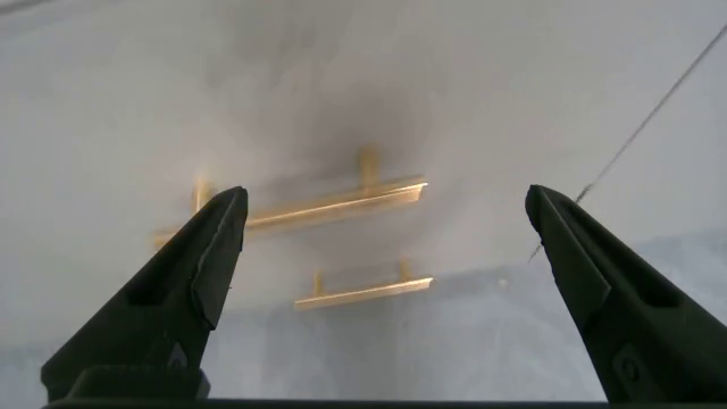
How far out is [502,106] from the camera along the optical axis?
202 millimetres

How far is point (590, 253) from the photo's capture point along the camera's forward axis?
0.09 m

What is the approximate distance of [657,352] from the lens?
6.6 cm

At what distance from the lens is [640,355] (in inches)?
2.80

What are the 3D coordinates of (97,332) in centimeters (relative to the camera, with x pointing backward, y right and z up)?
(-6.7, -4.8, -2.3)

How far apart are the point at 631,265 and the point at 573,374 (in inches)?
19.95

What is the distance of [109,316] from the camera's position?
0.230ft

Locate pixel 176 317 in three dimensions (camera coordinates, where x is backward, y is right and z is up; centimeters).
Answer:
(-7.4, -3.7, -2.3)

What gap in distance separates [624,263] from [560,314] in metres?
0.50

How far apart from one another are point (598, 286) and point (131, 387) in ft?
0.30

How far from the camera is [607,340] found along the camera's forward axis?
81 mm

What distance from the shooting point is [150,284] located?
7.8cm

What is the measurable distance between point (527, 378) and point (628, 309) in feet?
1.64

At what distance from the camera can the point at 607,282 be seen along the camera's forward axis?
0.262 feet

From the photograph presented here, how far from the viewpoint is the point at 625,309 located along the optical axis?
0.07 m

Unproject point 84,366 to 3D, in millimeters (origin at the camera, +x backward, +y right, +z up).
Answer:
(-61, -46, -27)

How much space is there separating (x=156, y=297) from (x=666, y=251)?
0.64m
